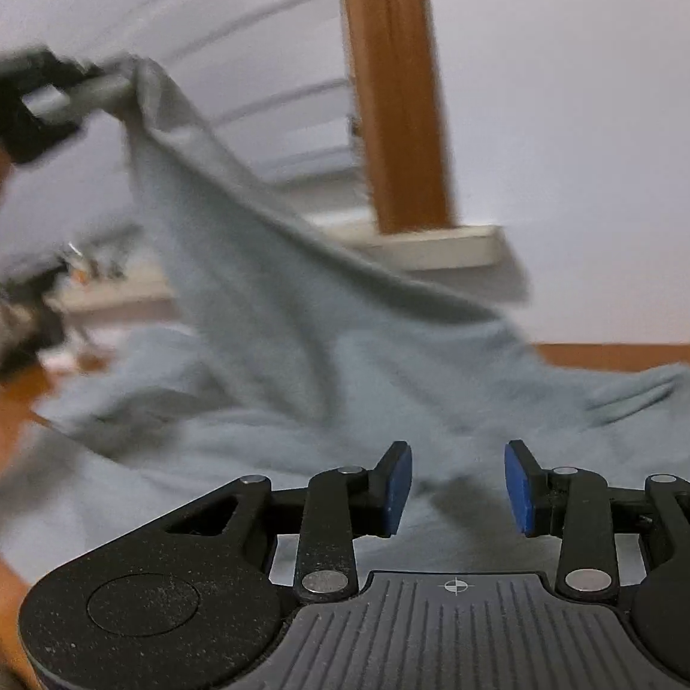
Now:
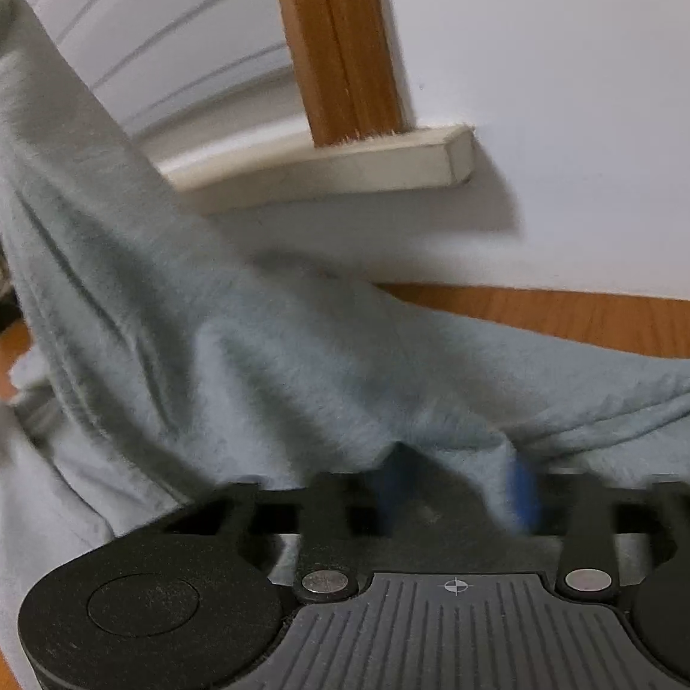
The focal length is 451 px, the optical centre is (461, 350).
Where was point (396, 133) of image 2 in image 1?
[444, 229]
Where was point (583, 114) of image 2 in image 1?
[574, 217]
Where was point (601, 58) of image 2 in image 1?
[587, 179]
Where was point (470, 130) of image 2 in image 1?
[500, 229]
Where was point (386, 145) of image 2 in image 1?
[436, 236]
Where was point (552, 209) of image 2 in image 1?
[552, 284]
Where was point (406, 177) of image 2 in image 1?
[456, 259]
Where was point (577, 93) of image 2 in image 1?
[570, 204]
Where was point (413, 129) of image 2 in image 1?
[458, 226]
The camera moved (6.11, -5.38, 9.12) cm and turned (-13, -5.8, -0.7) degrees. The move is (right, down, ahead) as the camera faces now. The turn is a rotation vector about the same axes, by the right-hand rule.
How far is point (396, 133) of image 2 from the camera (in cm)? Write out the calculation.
Match in image 1: (444, 229)
Lens distortion: too large to triangulate
Estimated depth ≈ 23.7 cm
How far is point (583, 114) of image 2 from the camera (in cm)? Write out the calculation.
Match in image 1: (574, 217)
Lens distortion: too large to triangulate
Estimated depth ≈ 20.8 cm
